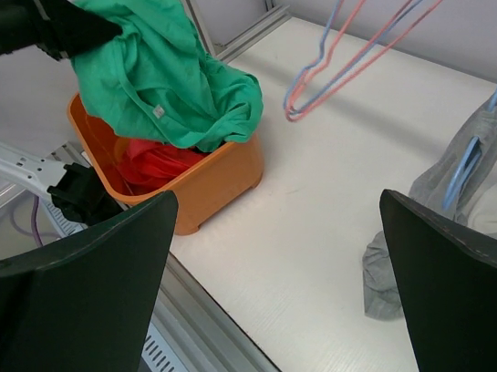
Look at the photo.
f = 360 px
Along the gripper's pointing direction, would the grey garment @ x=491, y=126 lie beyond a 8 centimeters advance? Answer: Yep
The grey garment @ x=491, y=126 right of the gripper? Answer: Yep
